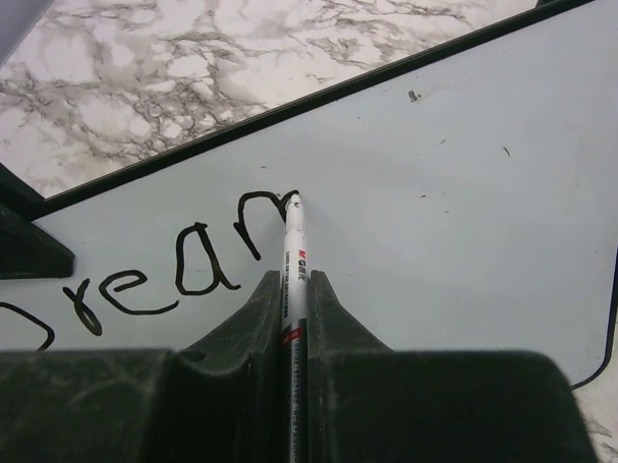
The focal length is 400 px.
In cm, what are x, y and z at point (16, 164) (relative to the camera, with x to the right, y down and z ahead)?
(-36.2, -8.3, 49.5)

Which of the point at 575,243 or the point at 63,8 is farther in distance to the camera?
the point at 63,8

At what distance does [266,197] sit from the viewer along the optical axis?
0.18 m

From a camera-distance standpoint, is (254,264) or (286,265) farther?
(254,264)

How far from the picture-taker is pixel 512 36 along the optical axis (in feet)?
0.57

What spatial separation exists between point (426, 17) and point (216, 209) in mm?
462

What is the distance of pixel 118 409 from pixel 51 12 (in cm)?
74.4

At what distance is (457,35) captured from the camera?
49.2cm

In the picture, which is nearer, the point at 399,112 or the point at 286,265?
the point at 286,265

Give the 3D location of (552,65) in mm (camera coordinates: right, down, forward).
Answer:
(116, -79, 186)

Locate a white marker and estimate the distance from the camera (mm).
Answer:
(293,258), 148 mm

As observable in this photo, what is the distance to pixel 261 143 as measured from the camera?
0.17 metres

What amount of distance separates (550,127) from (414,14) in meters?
0.38

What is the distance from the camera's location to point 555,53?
183 millimetres

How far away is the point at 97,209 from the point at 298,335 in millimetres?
112

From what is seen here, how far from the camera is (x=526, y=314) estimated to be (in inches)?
10.54

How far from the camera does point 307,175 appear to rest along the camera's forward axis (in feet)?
0.61

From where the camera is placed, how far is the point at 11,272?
0.543ft
